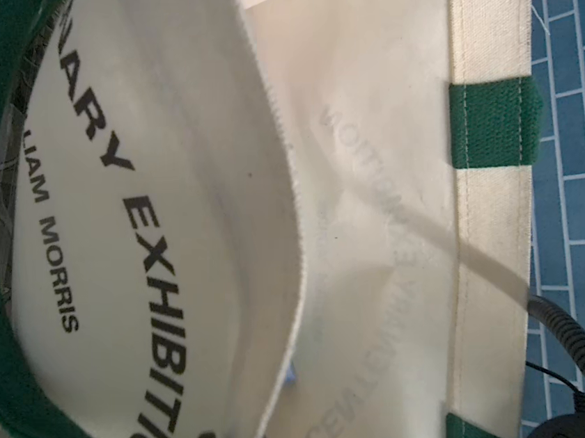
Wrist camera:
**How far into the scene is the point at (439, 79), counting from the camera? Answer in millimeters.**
~241 mm

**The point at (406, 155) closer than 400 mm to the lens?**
yep

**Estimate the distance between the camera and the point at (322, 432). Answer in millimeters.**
~273 mm

